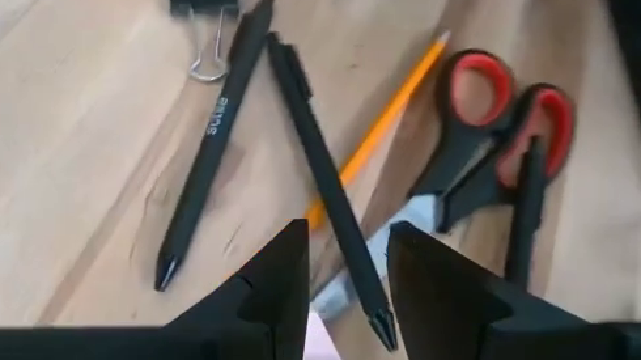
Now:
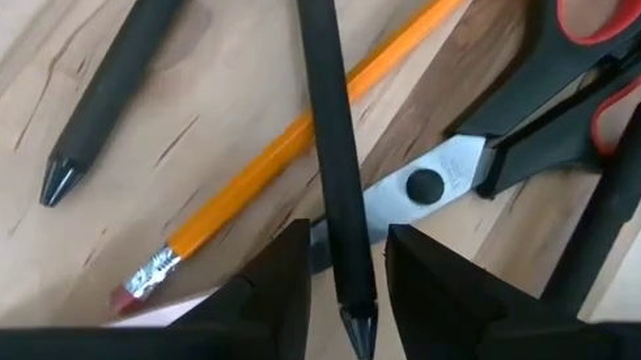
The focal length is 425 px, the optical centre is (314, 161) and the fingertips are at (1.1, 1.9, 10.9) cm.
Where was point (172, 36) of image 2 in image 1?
[221, 167]
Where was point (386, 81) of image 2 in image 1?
[362, 171]
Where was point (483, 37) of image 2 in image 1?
[416, 133]
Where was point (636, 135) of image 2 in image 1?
[526, 173]
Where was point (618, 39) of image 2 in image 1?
[499, 118]
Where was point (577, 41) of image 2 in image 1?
[475, 124]
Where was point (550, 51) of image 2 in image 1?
[460, 133]
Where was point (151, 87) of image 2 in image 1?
[212, 201]
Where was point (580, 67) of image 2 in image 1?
[481, 139]
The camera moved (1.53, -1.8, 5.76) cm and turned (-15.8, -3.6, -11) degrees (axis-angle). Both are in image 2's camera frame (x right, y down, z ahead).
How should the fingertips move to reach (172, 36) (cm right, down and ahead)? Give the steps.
In image 1: (221, 167)
Lens distortion: small
With the camera's turn undone = (221, 167) rotated by (15.8, 3.6, 11) degrees = (258, 32)
Shift in x = 258 - 172 = 86 px
Pixels from centre = 258 - 314 = -56 px
Depth = (focal length * move right - pixels from centre * move ahead) / shift = (425 * 1.53 - (-56) * 5.76) / 86 = (650.25 - (-322.56)) / 86 = 972.81 / 86 = 11.3 cm
Right of the camera = (x - centre x) * depth / focal length = (172 - 314) * 11.3 / 425 = -3.8 cm
Down from the camera = (y - centre y) * depth / focal length = (36 - 161) * 11.3 / 425 = -3.3 cm
Offset = (right, down, depth) - fingertips = (-3.8, -3.3, 11.3) - (1.1, 1.9, 10.9) = (-4.9, -5.2, 0.4) cm
Would closing now pinch that exact spot? no
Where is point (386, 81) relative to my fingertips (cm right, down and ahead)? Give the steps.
In image 1: (362, 171)
Lens distortion: small
With the camera's turn undone = (362, 171) rotated by (15.8, 3.6, 11) degrees = (400, 64)
Shift in y = 64 - 81 = -17 px
Pixels from centre = 64 - 161 = -97 px
Depth = (focal length * move down - pixels from centre * move ahead) / shift = (425 * (-1.8) - (-97) * 5.76) / (-17) = (-765 - (-558.72)) / (-17) = -206.28 / (-17) = 12.1 cm
Right of the camera = (x - centre x) * depth / focal length = (386 - 314) * 12.1 / 425 = 2.0 cm
Down from the camera = (y - centre y) * depth / focal length = (81 - 161) * 12.1 / 425 = -2.3 cm
Offset = (right, down, depth) - fingertips = (2.0, -2.3, 12.1) - (1.1, 1.9, 10.9) = (0.9, -4.2, 1.2) cm
Would closing now pinch that exact spot? no
